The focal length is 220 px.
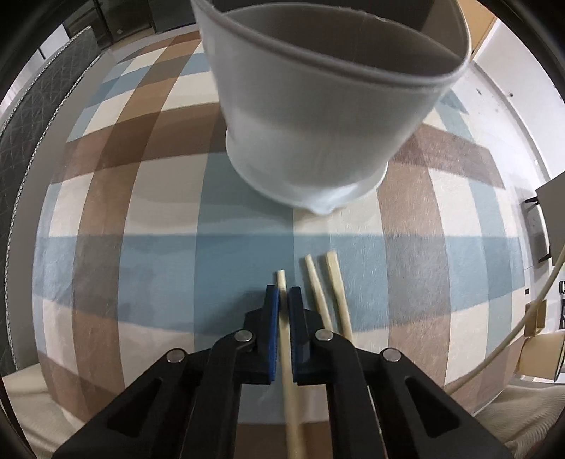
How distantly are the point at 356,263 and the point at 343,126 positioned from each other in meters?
0.093

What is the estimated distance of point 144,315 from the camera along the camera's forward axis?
119 millimetres

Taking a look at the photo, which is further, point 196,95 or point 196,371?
point 196,95

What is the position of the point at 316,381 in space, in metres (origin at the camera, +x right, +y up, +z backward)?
(0.012, -0.050, -0.065)

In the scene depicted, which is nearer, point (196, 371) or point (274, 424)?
point (196, 371)

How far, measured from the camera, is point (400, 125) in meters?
0.062

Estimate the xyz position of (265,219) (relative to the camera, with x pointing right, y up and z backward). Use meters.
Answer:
(-0.010, 0.013, -0.139)

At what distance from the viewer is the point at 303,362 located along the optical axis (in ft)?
0.226

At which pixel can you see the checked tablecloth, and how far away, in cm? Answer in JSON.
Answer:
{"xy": [141, 247], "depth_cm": 13.0}

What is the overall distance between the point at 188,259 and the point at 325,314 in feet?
0.300

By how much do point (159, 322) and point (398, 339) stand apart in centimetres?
16.0

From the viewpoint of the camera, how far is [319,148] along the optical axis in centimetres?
7.7

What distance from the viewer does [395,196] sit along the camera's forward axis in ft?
0.486

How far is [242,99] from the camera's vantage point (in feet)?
0.208

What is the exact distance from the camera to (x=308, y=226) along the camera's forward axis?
0.139 metres

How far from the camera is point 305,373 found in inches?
2.54

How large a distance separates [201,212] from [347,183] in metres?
0.093
